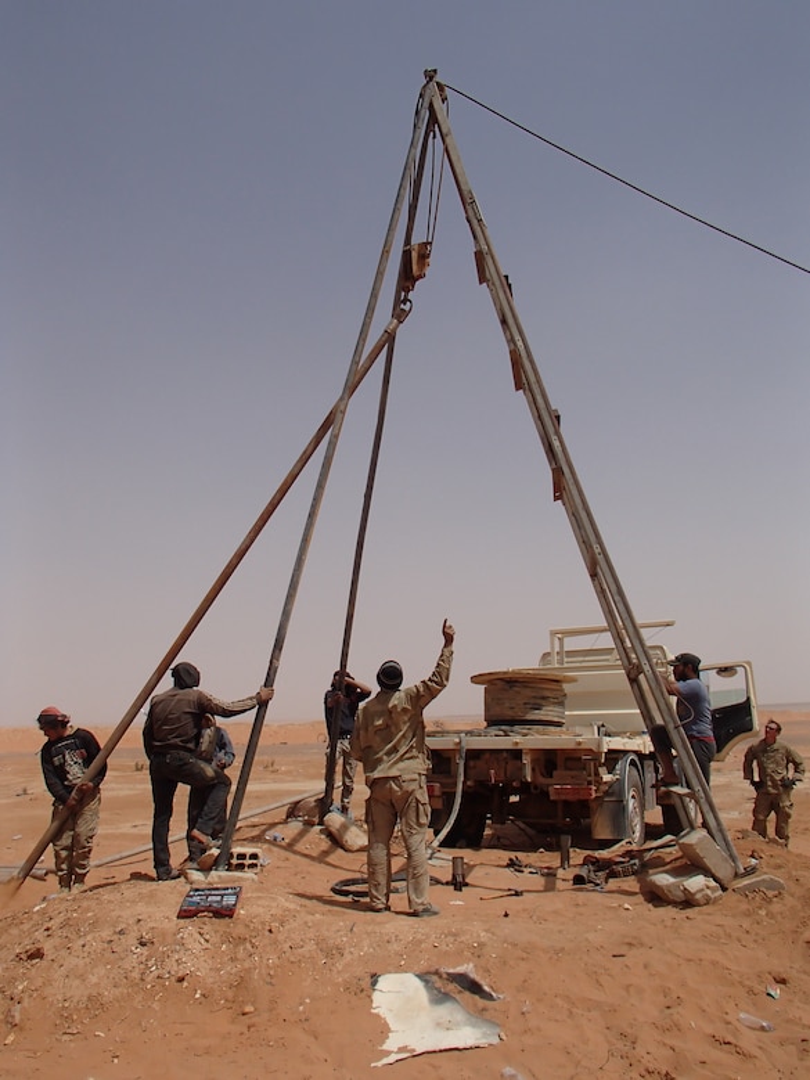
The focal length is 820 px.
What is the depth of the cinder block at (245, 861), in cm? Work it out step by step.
Edges: (228, 861), (262, 861)
Real span ≈ 30.6 cm
Apparent span = 262 - 228 = 34 px
Depth = focal length × real span / apparent span = 820 × 30.6 / 34 = 738.0 cm
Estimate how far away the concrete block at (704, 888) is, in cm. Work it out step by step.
Edges: (682, 890), (722, 890)
Real span ≈ 31.3 cm
Apparent span = 722 - 682 = 40 px
Depth = focal length × real span / apparent span = 820 × 31.3 / 40 = 641.6 cm
